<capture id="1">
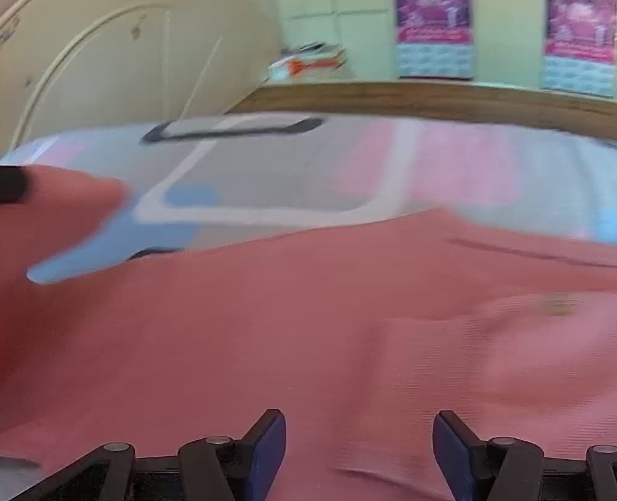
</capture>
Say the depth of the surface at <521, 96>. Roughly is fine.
1.60 m
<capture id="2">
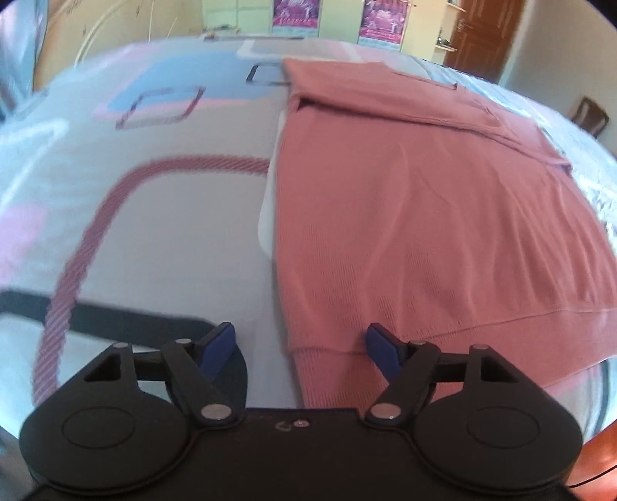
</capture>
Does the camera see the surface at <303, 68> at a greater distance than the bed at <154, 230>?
Yes
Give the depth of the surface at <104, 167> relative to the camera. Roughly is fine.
0.21 m
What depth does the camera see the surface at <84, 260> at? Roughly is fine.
0.16 m
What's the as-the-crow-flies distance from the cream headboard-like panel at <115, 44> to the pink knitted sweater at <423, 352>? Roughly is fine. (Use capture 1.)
1.34 m
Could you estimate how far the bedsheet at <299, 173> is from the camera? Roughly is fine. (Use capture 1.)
0.42 m
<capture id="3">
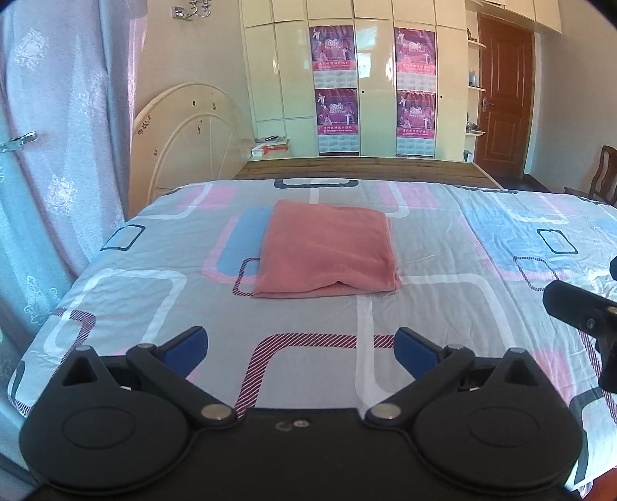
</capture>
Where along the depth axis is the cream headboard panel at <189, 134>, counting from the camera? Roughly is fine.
1.33 m
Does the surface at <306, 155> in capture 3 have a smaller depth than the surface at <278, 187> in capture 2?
No
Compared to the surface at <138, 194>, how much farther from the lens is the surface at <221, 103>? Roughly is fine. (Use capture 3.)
0.70 m
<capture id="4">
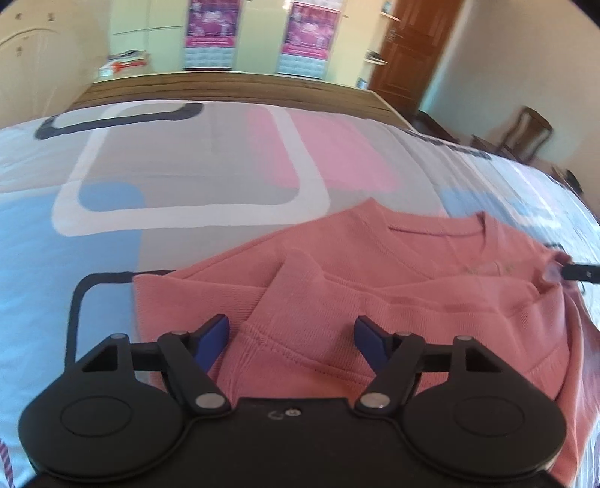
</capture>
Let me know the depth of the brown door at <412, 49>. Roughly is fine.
2.24 m
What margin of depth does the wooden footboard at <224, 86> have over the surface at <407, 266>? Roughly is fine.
1.07 m
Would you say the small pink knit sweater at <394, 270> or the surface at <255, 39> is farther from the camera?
The surface at <255, 39>
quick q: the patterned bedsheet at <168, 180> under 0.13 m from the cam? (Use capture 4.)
No
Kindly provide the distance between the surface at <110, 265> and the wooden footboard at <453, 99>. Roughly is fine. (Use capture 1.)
1.57 m
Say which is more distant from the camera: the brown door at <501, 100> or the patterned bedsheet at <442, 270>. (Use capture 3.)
The brown door
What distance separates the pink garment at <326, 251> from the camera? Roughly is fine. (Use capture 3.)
0.53 m
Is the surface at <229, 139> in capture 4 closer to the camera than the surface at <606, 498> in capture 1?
No
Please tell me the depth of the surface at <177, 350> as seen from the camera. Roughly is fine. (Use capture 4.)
0.08 m
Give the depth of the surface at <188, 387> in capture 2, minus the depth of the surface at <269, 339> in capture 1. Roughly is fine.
-0.18 m
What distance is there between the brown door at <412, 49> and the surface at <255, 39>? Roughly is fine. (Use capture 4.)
1.82 m
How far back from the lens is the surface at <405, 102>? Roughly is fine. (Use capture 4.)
2.81 m
